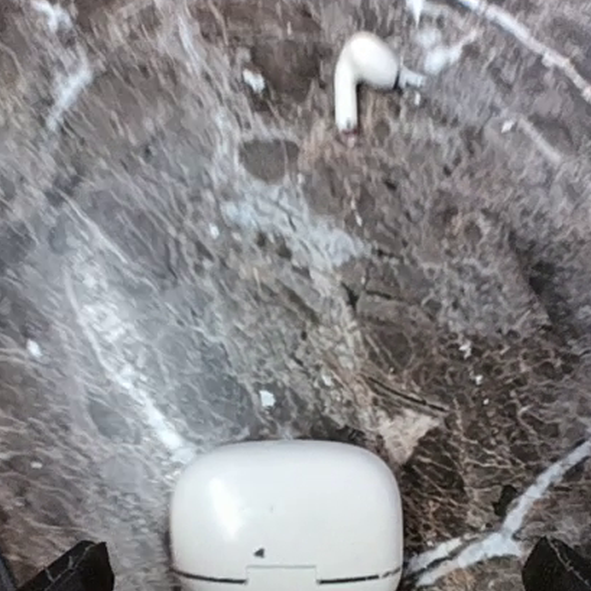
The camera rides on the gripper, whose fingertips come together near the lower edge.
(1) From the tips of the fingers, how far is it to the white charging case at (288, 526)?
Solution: Approx. 0.013 m
